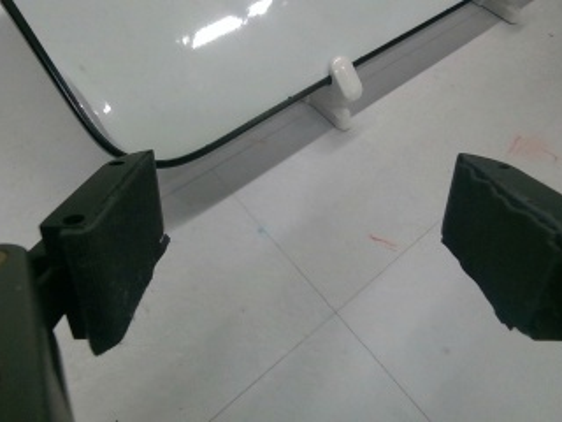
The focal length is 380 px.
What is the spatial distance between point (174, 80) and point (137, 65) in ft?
0.048

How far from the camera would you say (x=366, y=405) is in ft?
0.474

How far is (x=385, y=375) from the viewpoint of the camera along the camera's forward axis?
0.150m

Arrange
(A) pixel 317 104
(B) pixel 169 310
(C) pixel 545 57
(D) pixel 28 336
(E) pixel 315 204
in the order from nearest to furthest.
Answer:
(D) pixel 28 336 < (B) pixel 169 310 < (E) pixel 315 204 < (A) pixel 317 104 < (C) pixel 545 57

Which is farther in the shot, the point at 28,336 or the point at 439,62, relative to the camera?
the point at 439,62

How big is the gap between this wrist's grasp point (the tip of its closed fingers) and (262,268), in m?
0.070

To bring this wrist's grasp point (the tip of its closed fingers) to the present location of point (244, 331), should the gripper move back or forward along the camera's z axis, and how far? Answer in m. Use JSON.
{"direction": "forward", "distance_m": 0.047}

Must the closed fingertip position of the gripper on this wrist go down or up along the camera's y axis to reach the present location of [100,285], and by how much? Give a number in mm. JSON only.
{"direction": "down", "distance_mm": 19}

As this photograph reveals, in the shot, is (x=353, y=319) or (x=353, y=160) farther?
(x=353, y=160)

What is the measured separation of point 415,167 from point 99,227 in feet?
0.559

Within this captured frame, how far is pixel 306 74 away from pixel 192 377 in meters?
0.141

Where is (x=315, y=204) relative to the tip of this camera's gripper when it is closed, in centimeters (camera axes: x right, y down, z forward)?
(1.2, 0.1, 8.0)

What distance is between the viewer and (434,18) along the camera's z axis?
21.9cm

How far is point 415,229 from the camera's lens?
0.185m

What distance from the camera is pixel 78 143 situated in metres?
0.195

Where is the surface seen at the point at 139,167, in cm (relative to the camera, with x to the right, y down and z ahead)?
(-3.4, -1.0, 9.3)

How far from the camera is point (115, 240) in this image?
79 millimetres

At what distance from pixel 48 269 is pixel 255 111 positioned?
116mm

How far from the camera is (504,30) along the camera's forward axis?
27.0cm

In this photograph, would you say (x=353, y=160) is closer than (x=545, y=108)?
Yes

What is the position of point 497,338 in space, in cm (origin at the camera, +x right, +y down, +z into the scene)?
(9.2, 5.4, 16.1)

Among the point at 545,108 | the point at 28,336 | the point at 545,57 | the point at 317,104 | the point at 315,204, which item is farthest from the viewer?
the point at 545,57

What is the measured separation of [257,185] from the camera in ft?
0.626

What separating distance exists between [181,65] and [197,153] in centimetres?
3.6

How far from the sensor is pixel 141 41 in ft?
0.483

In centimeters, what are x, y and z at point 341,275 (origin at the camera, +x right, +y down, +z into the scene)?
(2.7, 2.9, 17.0)

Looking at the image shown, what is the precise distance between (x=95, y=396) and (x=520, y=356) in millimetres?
170
